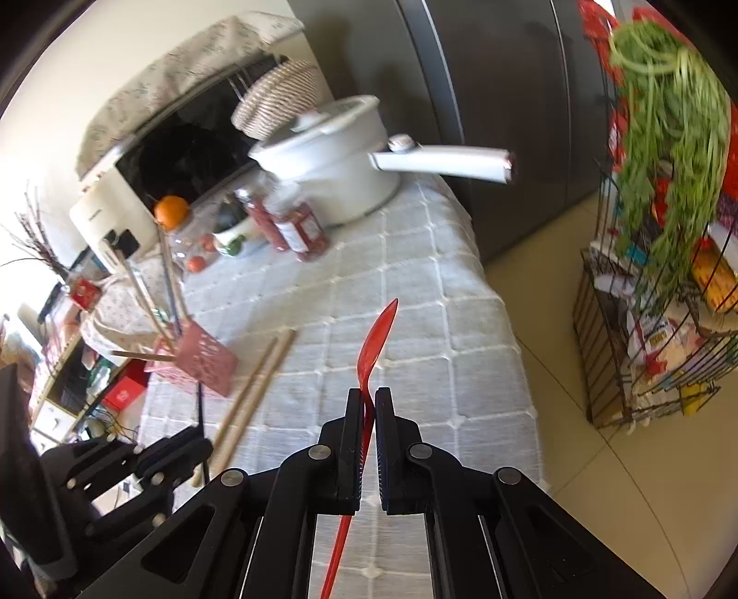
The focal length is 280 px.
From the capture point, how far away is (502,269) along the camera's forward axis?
688 mm

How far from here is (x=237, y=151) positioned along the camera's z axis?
527mm

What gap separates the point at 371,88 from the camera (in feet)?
1.707

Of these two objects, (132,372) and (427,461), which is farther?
(132,372)

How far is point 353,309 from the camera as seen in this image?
14.03 inches

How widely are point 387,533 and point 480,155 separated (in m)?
0.418

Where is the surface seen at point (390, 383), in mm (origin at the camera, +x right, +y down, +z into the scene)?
(20, 59, 283)

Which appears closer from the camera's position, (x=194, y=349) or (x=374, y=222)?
(x=194, y=349)

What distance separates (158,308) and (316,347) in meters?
0.221

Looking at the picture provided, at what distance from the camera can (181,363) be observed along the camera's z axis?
0.277m

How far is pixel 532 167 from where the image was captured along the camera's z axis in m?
0.529

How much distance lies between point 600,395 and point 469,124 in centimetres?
52.5

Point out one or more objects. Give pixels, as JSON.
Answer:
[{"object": "wire rack", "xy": [646, 341]}, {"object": "red box", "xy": [121, 395]}]

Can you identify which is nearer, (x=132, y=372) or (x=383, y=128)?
(x=383, y=128)

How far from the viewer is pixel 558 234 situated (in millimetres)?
693

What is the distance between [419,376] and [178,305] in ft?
0.957

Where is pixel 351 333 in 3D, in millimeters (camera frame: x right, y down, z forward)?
(-23, 11, 337)

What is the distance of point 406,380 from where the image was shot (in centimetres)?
27.9
